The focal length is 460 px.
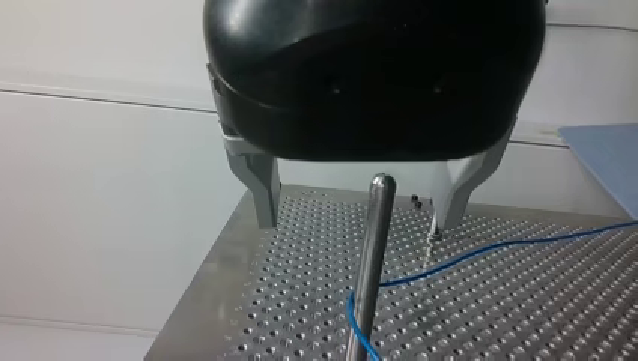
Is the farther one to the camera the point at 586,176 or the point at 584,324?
the point at 586,176

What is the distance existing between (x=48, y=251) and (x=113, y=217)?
9.03 inches

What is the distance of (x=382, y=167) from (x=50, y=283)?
1.004 meters

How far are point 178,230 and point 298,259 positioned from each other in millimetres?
856

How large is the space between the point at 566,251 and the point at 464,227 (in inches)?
4.82

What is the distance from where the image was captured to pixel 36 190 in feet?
3.998

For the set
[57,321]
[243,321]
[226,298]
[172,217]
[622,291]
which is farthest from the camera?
[57,321]

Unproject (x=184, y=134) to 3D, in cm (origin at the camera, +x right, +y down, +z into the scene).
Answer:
(-34.8, -15.0, 114.0)

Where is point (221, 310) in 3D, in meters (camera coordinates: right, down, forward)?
(-0.082, 0.093, 0.367)

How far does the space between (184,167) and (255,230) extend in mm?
718

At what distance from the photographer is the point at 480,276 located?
0.475 metres

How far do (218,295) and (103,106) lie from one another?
0.919 metres

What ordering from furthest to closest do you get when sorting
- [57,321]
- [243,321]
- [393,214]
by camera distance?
[57,321], [393,214], [243,321]

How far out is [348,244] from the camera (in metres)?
0.515

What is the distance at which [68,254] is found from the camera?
1284 mm

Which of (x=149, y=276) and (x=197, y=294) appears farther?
(x=149, y=276)

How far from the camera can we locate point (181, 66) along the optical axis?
1078 mm

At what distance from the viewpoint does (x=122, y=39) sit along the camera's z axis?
1065 millimetres

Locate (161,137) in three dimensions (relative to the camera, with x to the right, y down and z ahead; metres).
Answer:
(-0.407, -0.143, 1.148)

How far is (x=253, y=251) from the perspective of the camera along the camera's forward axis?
472mm

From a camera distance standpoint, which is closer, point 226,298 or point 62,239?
point 226,298

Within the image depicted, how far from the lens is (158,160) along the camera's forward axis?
117.2 centimetres

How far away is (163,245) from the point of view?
4.137ft
